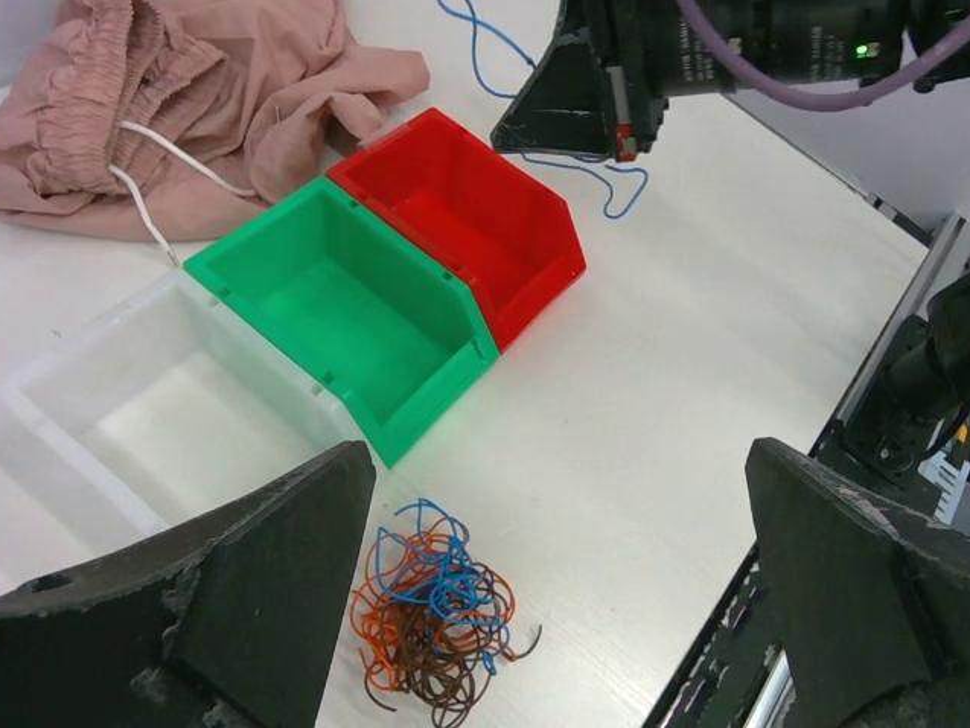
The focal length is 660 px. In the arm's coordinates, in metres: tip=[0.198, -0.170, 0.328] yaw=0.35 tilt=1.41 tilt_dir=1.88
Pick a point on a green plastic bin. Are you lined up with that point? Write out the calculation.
Green plastic bin: at (347, 297)
Where the gripper would land if lowered vertically: (453, 633)
Gap right in the image ≈ -0.100 m
Gap up in the image ≈ 0.249 m
Image right, in the arm's axes = (cos(yaw), sin(yaw)) = (cos(0.35), sin(0.35)) = (0.939, 0.343)
Image up, in the arm's axes = (-sin(yaw), cos(yaw)) = (-0.343, 0.939)
Move = gap right × image right + gap up × image up = -0.100 × (0.939, 0.343) + 0.249 × (-0.343, 0.939) = (-0.179, 0.200) m
New position = tip + move = (0.198, -0.170) + (-0.179, 0.200) = (0.019, 0.030) m
Distance to move = √((-0.179)² + 0.200²) = 0.268 m
Lined up (within 0.02 m)? 0.268 ≥ 0.02, so no
